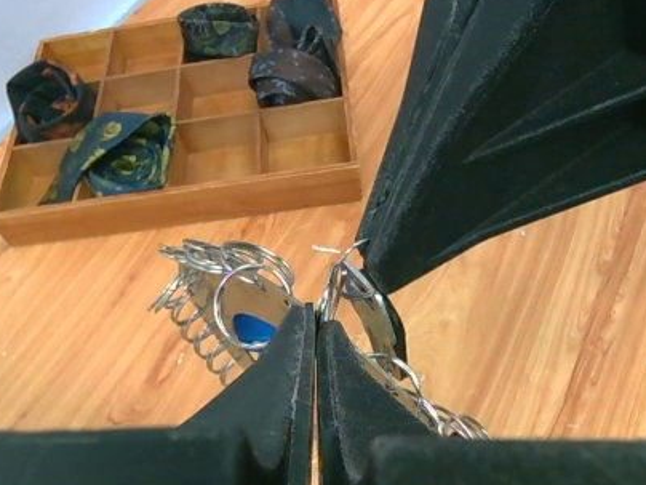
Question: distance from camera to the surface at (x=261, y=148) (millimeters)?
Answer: ~594mm

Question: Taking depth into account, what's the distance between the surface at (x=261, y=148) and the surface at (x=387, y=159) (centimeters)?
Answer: ~45.7cm

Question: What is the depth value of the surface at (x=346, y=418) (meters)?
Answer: ~0.085m

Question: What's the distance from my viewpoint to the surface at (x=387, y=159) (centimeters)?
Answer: ~14.9cm

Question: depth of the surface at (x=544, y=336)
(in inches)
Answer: ~19.2in

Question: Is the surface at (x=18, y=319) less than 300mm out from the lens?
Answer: no

